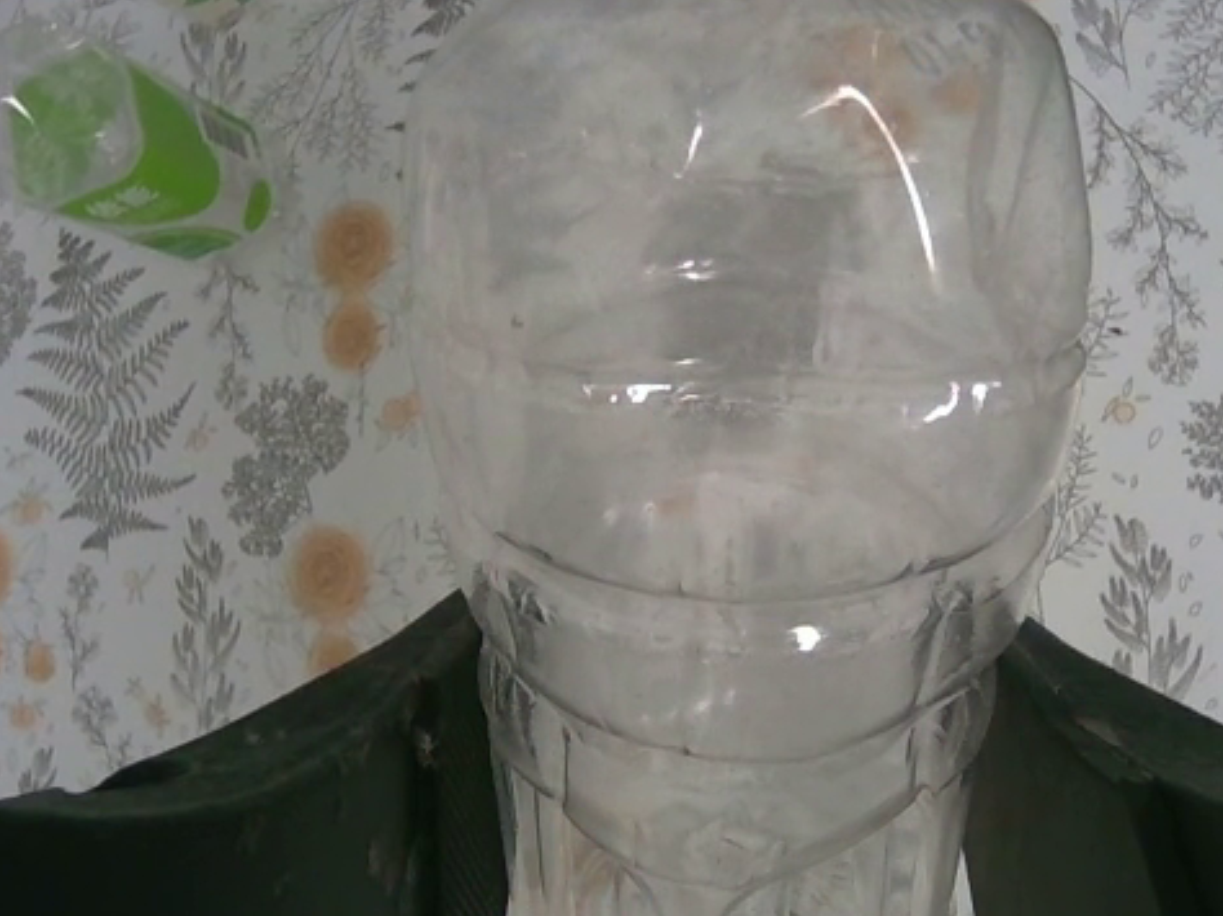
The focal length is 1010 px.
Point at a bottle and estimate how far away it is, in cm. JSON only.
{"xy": [68, 127], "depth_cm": 35.8}
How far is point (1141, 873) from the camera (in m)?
0.071
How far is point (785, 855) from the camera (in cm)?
10.0
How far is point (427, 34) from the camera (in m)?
0.451
